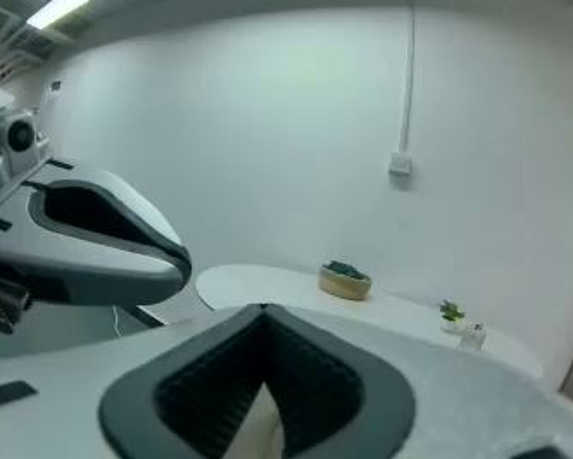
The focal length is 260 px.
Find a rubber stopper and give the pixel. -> not in view
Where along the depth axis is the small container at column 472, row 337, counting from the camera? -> 0.72 m
